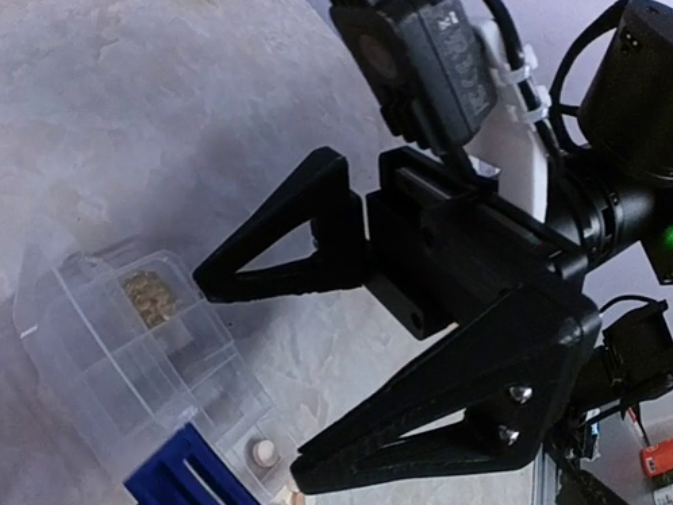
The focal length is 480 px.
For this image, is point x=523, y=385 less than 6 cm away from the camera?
No

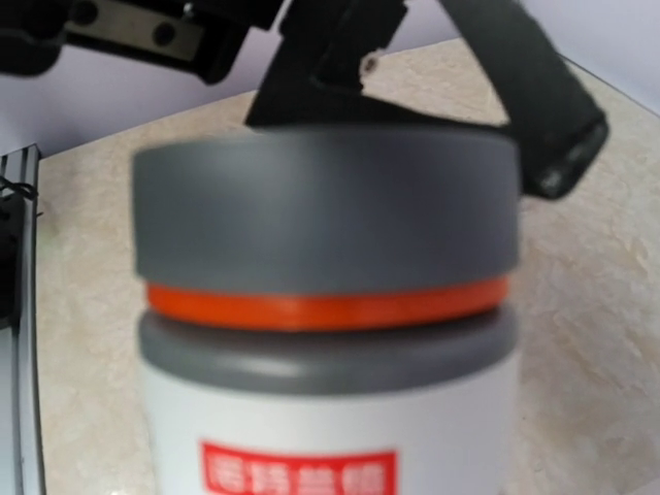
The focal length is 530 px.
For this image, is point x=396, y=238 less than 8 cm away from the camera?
Yes

